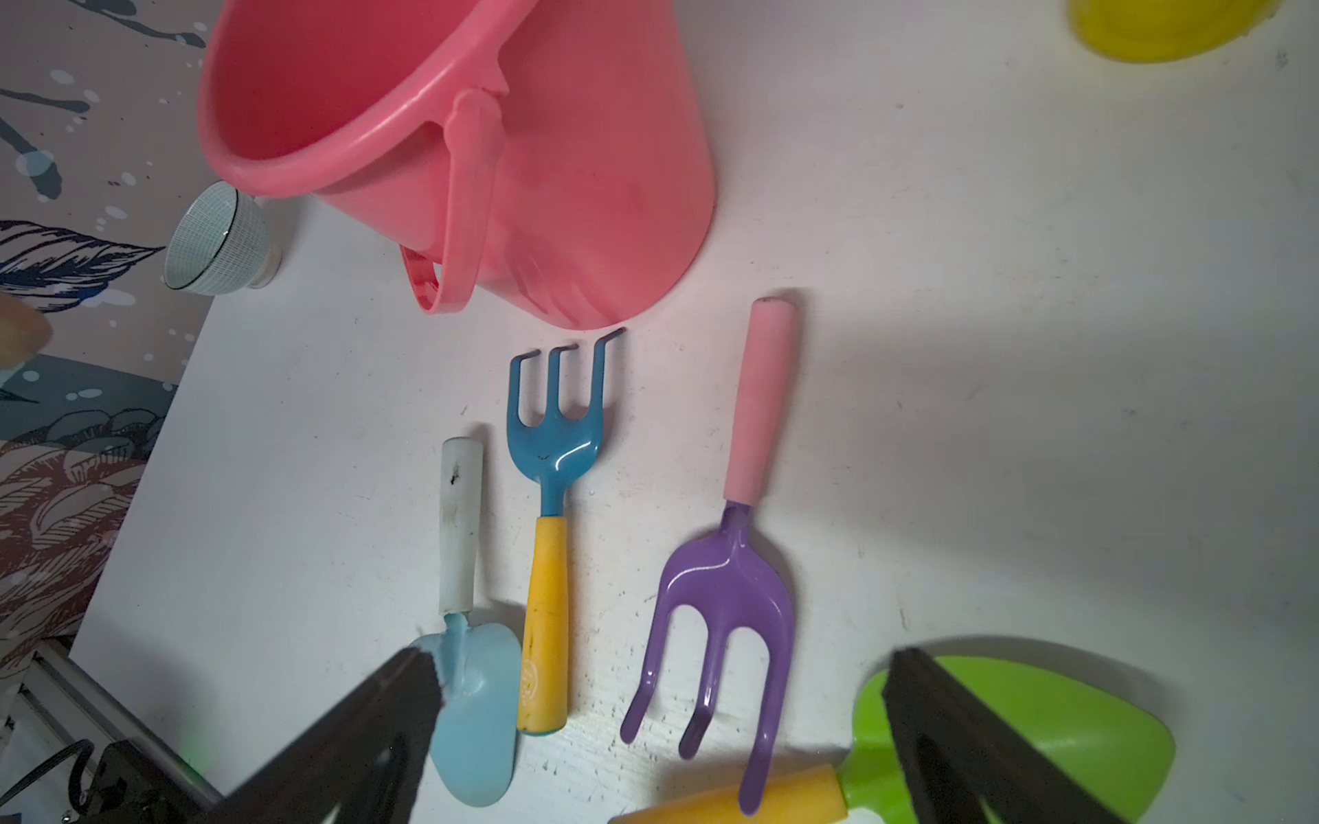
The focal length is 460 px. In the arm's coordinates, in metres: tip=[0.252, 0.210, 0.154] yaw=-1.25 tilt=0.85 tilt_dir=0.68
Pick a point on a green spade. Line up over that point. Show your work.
Green spade: pixel (1106, 742)
Where the gripper would land: (773, 615)
Error right in the image ≈ 0.114 m
Error up in the image ≈ -0.035 m
Image right, in the arm's axes = (cos(yaw), sin(yaw)) = (cos(-1.25), sin(-1.25)) = (0.315, -0.949)
Image up, in the arm's axes = (-sin(yaw), cos(yaw)) = (0.949, 0.315)
Move = error right × image right + error up × image up = 0.114 × (0.315, -0.949) + (-0.035) × (0.949, 0.315) = (0.003, -0.119) m
Target = tip + move = (0.252, 0.210) + (0.003, -0.119) = (0.255, 0.091) m
Length of the move = √(0.003² + (-0.119)²) = 0.119 m
Lined up before the move (within 0.02 m)? 0.119 ≥ 0.02, so no
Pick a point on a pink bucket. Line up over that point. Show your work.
Pink bucket: pixel (497, 127)
Where the gripper would land: (773, 615)
Error right in the image ≈ -0.046 m
Error up in the image ≈ 0.132 m
Image right, in the arm's axes = (cos(yaw), sin(yaw)) = (cos(-1.25), sin(-1.25)) = (0.315, -0.949)
Image up, in the arm's axes = (-sin(yaw), cos(yaw)) = (0.949, 0.315)
Move = error right × image right + error up × image up = -0.046 × (0.315, -0.949) + 0.132 × (0.949, 0.315) = (0.111, 0.085) m
Target = tip + move = (0.252, 0.210) + (0.111, 0.085) = (0.363, 0.295) m
Length of the move = √(0.111² + 0.085²) = 0.140 m
Lined up before the move (within 0.02 m)? 0.140 ≥ 0.02, so no
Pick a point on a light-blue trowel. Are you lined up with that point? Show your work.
Light-blue trowel: pixel (478, 656)
Where the gripper would land: (773, 615)
Error right in the image ≈ -0.161 m
Error up in the image ≈ -0.025 m
Image right, in the arm's axes = (cos(yaw), sin(yaw)) = (cos(-1.25), sin(-1.25)) = (0.315, -0.949)
Image up, in the arm's axes = (-sin(yaw), cos(yaw)) = (0.949, 0.315)
Move = error right × image right + error up × image up = -0.161 × (0.315, -0.949) + (-0.025) × (0.949, 0.315) = (-0.074, 0.145) m
Target = tip + move = (0.252, 0.210) + (-0.074, 0.145) = (0.178, 0.355) m
Length of the move = √((-0.074)² + 0.145²) = 0.163 m
Lined up (within 0.02 m)? 0.163 ≥ 0.02, so no
